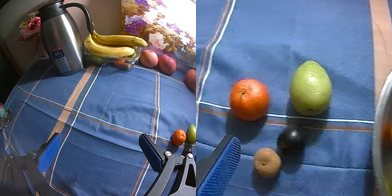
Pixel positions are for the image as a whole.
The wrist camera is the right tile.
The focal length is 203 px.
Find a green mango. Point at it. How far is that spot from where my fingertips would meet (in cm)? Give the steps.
Where the fingertips would meet: at (316, 137), depth ≈ 12.9 cm
Green mango: at (311, 87), depth ≈ 17.1 cm
Forward = object depth − fingertip depth = 17.1 − 12.9 = 4.2 cm
Right of the fingertips ≈ -0.4 cm
Down from the fingertips ≈ -3.1 cm
Total distance = √(forward² + right² + down²) = √(4.2² + (-0.4)² + (-3.1)²) = 5.2 cm
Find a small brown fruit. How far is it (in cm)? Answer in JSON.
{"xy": [267, 162], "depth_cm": 15.8}
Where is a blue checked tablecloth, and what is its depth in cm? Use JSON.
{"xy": [283, 26], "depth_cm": 23.7}
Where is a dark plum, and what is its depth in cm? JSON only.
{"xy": [291, 140], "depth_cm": 16.6}
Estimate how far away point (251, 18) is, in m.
0.25
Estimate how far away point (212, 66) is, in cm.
22.0
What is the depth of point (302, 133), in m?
0.17
